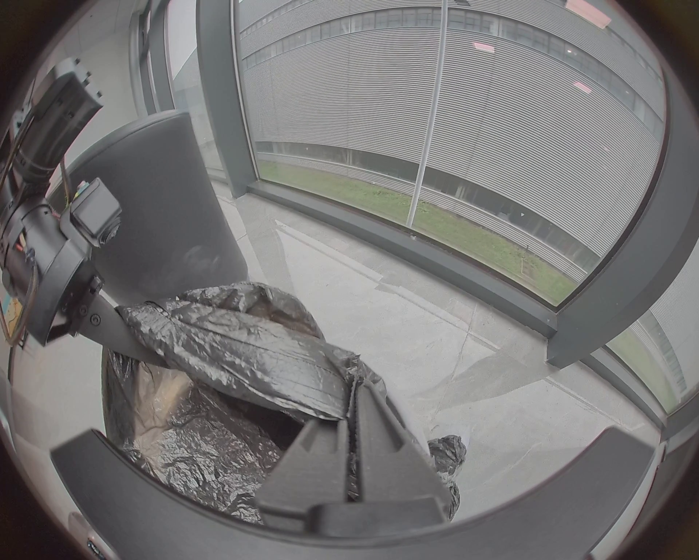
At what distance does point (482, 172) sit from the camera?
344mm

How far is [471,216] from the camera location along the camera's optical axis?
427 millimetres

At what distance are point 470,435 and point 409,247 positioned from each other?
480mm

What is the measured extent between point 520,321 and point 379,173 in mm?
580

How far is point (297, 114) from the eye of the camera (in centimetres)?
51.1

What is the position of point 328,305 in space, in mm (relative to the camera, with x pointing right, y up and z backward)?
(-48, -61, -449)

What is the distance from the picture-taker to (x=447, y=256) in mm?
500

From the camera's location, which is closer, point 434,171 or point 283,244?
point 434,171

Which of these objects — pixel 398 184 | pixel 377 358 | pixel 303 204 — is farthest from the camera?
pixel 303 204

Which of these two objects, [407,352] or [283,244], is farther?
[283,244]

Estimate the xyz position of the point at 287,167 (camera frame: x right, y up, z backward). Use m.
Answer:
(-0.262, 0.480, -0.707)

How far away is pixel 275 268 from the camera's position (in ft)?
1.722

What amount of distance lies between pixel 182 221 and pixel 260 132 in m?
0.712

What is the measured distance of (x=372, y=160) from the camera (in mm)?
497

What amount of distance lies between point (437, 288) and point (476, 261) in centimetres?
15.3

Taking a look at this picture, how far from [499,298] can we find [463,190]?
292 millimetres

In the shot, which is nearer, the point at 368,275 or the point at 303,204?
the point at 368,275

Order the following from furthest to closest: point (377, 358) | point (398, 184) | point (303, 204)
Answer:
1. point (303, 204)
2. point (398, 184)
3. point (377, 358)

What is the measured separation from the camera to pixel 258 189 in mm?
803

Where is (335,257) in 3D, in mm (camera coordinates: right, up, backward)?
(-41, 66, -549)

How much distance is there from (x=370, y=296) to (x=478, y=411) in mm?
356

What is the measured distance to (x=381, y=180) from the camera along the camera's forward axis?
52.4 cm

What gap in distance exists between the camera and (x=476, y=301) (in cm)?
44.4
